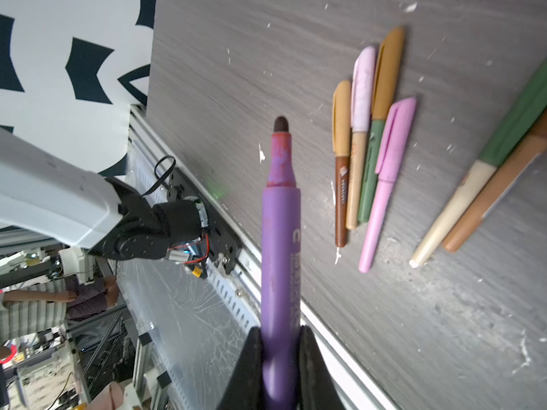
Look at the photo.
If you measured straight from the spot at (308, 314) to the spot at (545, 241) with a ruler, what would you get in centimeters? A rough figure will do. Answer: 21 centimeters
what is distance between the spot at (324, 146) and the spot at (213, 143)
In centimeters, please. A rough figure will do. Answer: 19 centimeters
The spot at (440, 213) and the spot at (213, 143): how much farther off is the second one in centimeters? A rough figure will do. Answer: 19 centimeters
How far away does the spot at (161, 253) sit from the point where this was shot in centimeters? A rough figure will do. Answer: 31 centimeters
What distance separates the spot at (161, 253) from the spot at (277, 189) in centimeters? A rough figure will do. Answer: 29 centimeters
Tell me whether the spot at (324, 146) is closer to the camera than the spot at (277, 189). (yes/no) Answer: no
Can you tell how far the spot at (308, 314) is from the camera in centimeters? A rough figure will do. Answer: 27 centimeters
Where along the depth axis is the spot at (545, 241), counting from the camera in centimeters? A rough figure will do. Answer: 13 centimeters
